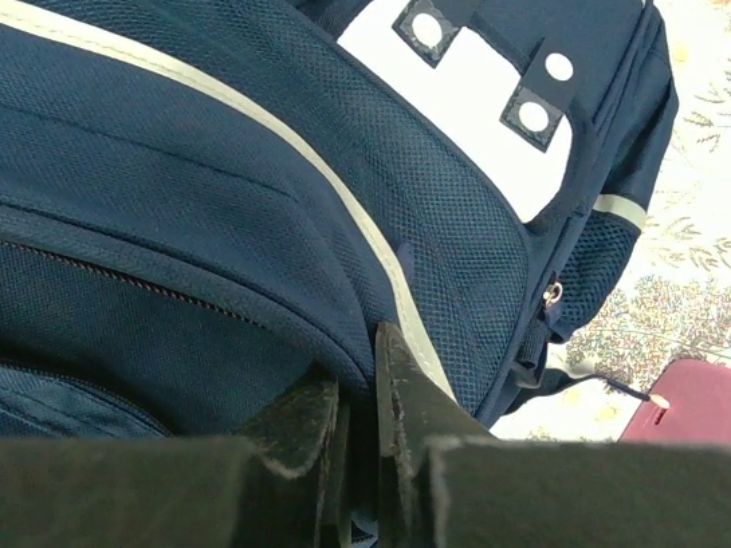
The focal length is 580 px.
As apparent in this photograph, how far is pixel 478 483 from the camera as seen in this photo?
0.107ft

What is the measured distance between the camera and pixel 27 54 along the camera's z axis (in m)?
0.126

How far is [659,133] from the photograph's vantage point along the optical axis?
296mm

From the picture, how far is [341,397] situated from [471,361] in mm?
113

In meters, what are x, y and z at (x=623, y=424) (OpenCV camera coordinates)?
(0.167, 0.097, 0.374)

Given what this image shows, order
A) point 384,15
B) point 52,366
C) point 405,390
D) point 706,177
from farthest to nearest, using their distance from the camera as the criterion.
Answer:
point 706,177 > point 384,15 > point 52,366 > point 405,390

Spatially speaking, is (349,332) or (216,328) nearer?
(349,332)

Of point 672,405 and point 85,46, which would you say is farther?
point 672,405

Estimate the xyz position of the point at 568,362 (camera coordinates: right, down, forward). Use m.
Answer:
(0.129, 0.056, 0.368)

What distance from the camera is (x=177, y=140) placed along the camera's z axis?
0.124 m

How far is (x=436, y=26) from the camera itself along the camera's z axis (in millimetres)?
236

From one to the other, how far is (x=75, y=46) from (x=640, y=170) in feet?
0.842

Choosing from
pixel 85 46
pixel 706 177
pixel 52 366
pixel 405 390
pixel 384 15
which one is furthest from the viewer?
pixel 706 177

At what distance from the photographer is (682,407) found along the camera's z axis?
35.4 centimetres

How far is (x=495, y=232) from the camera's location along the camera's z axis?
0.210 metres

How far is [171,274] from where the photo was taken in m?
0.105

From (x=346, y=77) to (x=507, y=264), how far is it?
8.8 centimetres

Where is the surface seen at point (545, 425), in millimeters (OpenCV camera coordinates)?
(113, 95, 363)

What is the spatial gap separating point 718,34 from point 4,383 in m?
0.467

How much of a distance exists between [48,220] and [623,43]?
10.82 inches

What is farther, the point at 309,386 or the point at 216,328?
the point at 216,328

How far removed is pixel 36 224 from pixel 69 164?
1.6 cm

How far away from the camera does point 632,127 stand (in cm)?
29.0
